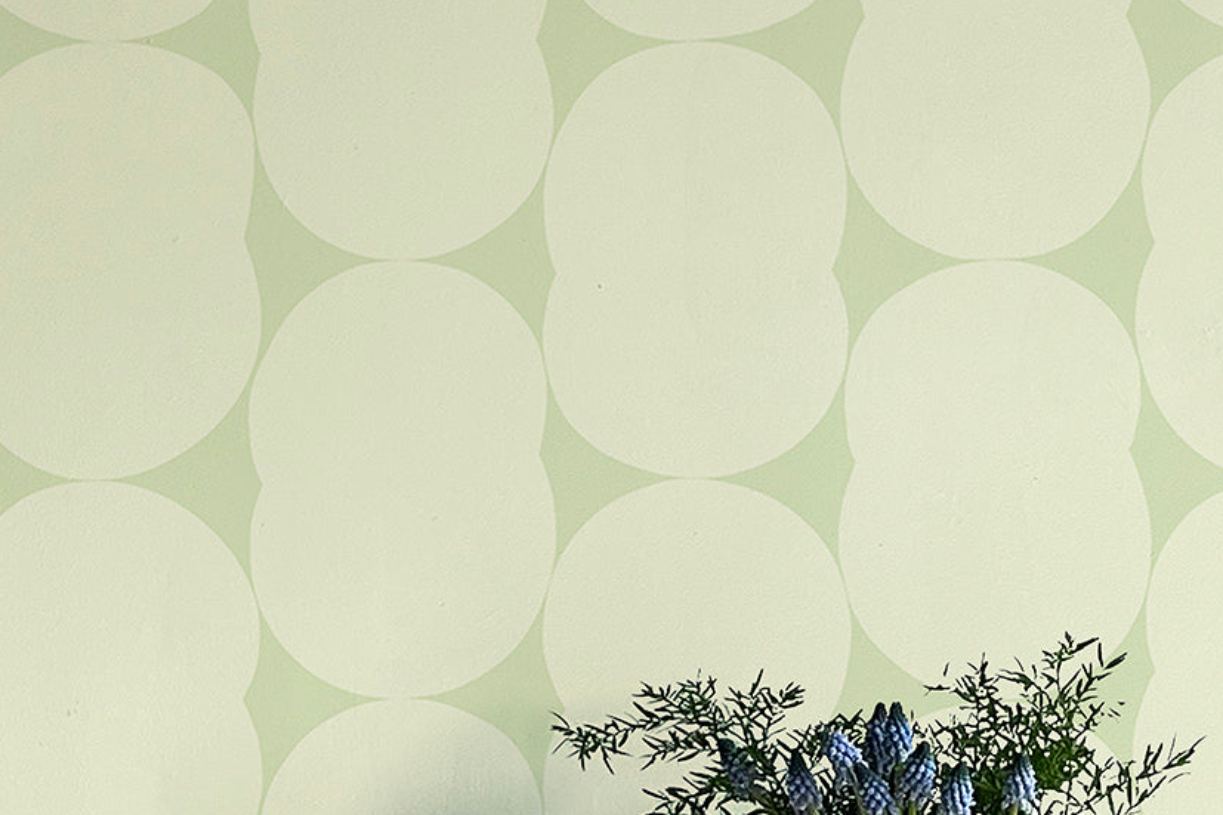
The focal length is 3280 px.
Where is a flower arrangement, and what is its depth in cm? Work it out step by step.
Location: (899, 772)
Opposite edges: (559, 741), (1182, 768)
Size in pixels = √((1182 − 559)² + (768 − 741)²) = 624 px
Actual size ≈ 34.0 cm
Distance = focal length × actual size / size in pixels = 3280 × 34.0 / 624 = 178.7 cm
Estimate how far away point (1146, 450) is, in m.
1.99
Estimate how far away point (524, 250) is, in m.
2.03
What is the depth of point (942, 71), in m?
2.03
